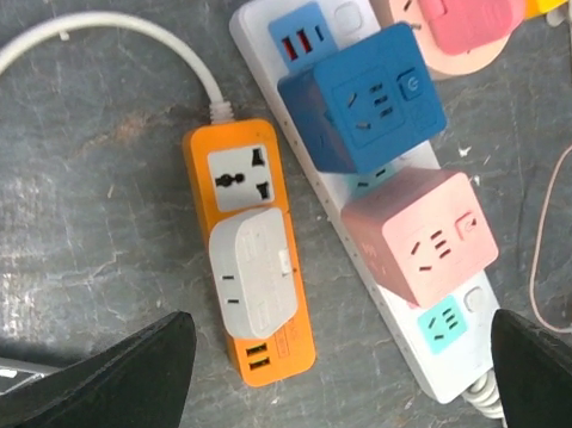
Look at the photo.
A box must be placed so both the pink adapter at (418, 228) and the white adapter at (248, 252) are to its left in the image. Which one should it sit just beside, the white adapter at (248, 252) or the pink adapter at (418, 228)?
The pink adapter
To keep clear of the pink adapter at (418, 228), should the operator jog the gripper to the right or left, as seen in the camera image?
Left
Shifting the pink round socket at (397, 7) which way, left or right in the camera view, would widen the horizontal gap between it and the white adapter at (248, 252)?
Right
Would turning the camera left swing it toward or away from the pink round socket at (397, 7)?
Away from
